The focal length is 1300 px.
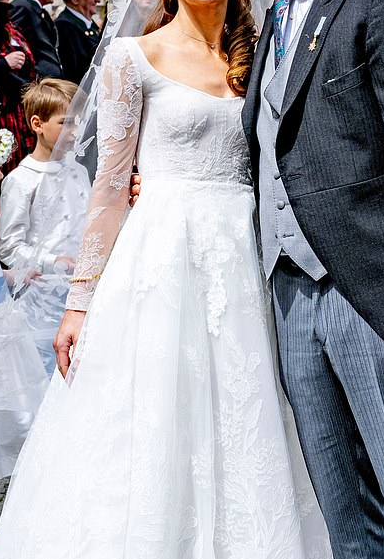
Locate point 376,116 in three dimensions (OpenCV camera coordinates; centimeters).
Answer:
(42, -37, 294)

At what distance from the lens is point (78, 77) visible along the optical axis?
31.4ft

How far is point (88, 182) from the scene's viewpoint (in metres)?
4.62

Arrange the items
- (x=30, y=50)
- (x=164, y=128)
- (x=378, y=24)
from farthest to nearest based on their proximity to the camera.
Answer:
(x=30, y=50) > (x=164, y=128) > (x=378, y=24)

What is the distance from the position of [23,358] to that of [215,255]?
179 cm

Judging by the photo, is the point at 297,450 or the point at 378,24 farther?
the point at 297,450

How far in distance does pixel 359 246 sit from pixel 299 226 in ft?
0.55

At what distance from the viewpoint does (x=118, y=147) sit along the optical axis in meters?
3.39

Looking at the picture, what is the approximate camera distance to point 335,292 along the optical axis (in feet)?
10.1

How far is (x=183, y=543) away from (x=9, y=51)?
6461 millimetres

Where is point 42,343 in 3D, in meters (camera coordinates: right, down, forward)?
(-0.60, 0.26, 5.22)

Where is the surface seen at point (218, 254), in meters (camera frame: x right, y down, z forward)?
(0.07, -0.06, 3.28)

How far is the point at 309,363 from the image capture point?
10.4 feet

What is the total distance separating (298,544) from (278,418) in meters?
0.31

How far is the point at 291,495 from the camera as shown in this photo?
3260 millimetres

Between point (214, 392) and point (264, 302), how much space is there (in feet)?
0.89

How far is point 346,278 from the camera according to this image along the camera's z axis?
9.81 feet

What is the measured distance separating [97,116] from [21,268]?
181cm

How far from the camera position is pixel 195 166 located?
3.36 meters

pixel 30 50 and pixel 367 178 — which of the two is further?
pixel 30 50

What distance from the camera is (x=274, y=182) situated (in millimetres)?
3147

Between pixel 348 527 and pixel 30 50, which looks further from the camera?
pixel 30 50

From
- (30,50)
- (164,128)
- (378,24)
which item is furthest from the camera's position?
(30,50)
